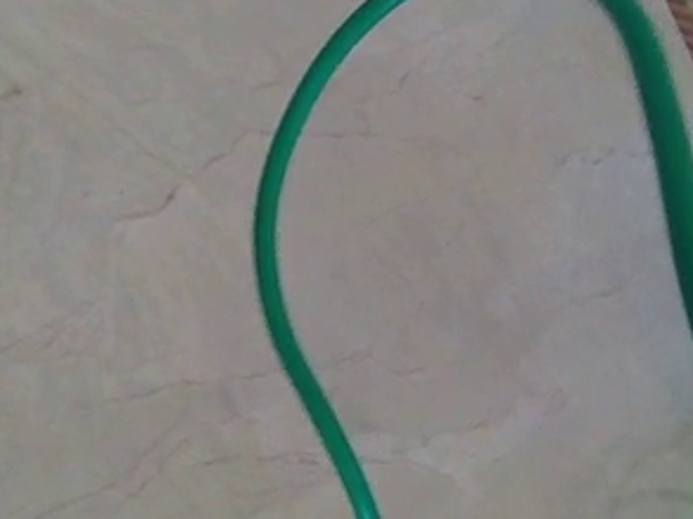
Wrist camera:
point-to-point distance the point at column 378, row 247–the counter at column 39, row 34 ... 14 centimetres
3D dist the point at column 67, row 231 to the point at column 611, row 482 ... 26 centimetres
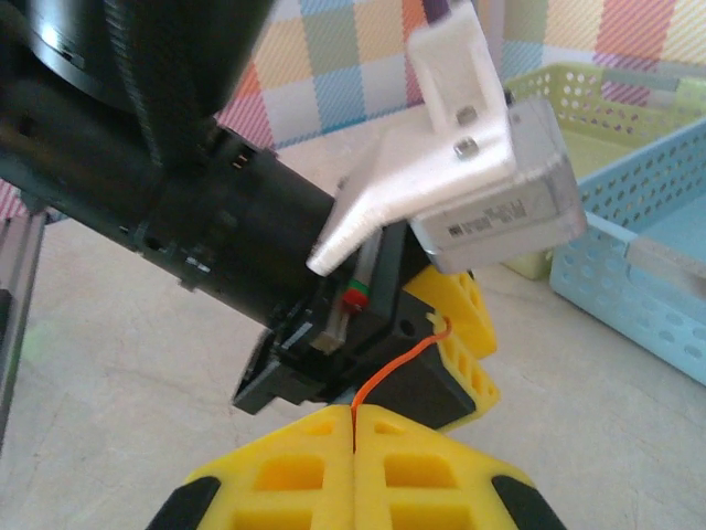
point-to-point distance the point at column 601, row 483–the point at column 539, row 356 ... 9 centimetres
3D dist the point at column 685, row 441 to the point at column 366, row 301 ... 22 centimetres
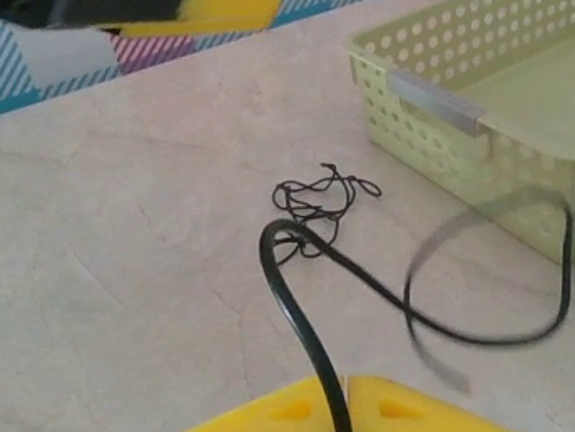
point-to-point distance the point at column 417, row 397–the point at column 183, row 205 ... 40 centimetres
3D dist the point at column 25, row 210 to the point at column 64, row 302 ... 12 centimetres
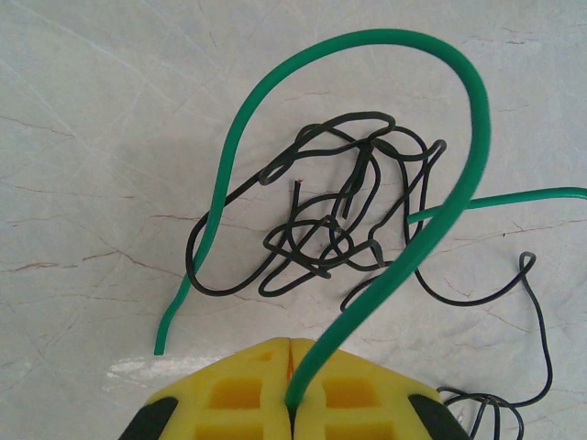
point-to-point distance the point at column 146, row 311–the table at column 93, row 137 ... 6 centimetres
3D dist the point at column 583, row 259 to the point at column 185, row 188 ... 19 centimetres
